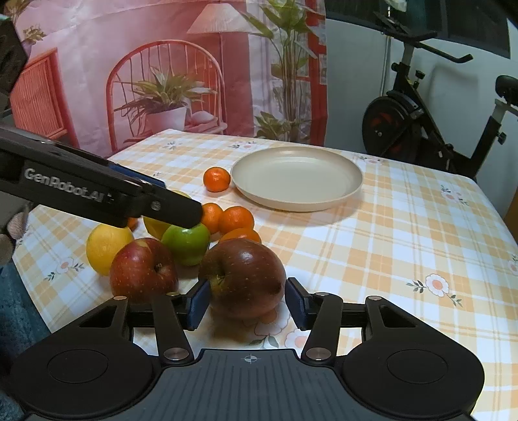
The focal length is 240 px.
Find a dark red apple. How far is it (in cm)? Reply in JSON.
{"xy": [244, 275], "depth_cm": 12.9}
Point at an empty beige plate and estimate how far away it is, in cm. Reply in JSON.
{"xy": [296, 176], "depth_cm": 37.0}
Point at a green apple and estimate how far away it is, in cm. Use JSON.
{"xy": [187, 241], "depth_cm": 22.6}
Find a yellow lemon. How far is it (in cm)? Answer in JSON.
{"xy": [107, 248], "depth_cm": 20.5}
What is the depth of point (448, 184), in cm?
34.5
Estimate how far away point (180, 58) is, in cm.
63.2
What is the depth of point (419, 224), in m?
0.26
